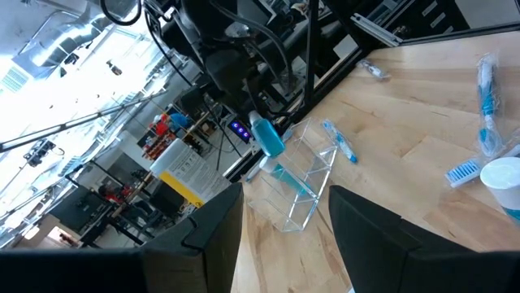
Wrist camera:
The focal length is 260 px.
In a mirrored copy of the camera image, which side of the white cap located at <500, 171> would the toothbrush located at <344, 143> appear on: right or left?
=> right
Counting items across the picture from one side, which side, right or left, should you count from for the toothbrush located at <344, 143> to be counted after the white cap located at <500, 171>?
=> right
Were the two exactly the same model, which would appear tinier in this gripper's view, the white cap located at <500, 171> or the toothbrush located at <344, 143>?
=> the toothbrush
